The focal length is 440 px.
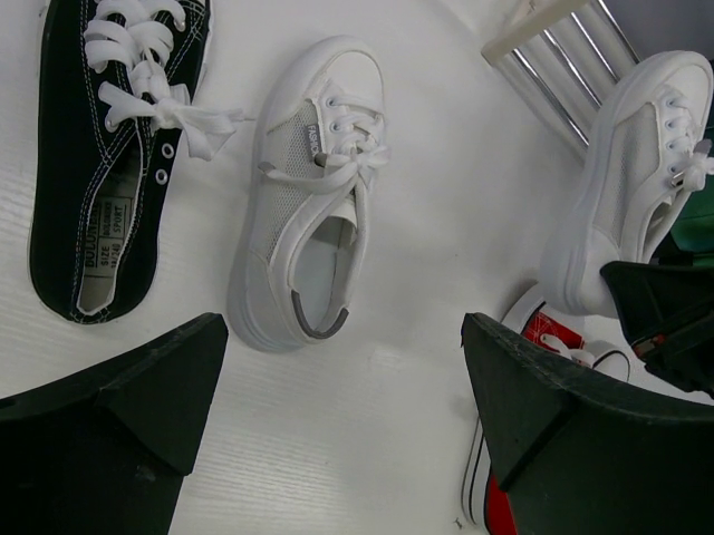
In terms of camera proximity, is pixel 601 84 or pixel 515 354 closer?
pixel 515 354

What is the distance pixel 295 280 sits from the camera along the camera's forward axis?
329 millimetres

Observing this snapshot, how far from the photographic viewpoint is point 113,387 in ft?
0.278

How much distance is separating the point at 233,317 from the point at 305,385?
76 mm

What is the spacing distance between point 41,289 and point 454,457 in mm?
344

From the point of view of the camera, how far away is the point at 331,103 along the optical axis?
0.291 m

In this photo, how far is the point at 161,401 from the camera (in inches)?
4.07

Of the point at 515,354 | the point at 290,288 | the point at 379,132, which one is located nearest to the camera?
the point at 515,354

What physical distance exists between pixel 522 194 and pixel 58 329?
0.424 meters

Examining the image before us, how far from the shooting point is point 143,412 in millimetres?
95

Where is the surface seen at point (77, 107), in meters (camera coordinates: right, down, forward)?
(-0.146, -0.086, 0.222)

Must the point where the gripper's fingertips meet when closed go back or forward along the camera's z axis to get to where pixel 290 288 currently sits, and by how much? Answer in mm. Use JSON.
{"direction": "forward", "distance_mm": 102}

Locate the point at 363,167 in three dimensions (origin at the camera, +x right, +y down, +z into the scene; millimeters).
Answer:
(2, -64, 265)

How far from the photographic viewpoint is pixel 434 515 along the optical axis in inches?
14.99

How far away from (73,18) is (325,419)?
299 millimetres

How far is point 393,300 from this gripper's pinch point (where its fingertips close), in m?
0.226

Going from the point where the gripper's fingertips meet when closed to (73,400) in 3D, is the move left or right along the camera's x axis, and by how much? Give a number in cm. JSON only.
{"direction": "left", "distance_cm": 4.5}

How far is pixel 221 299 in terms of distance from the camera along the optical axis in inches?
11.87

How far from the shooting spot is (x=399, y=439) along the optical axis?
36.7cm

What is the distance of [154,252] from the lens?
25.8cm

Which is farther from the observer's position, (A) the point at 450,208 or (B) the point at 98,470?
(A) the point at 450,208

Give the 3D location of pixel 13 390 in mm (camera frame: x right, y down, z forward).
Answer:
(-193, 65, 241)

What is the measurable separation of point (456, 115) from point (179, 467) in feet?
1.299

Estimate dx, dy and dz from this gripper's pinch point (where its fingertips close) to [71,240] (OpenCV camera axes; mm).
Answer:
(-141, -33, 71)

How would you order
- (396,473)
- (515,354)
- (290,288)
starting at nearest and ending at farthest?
1. (515,354)
2. (290,288)
3. (396,473)

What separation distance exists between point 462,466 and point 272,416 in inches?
7.66

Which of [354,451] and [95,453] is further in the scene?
[354,451]
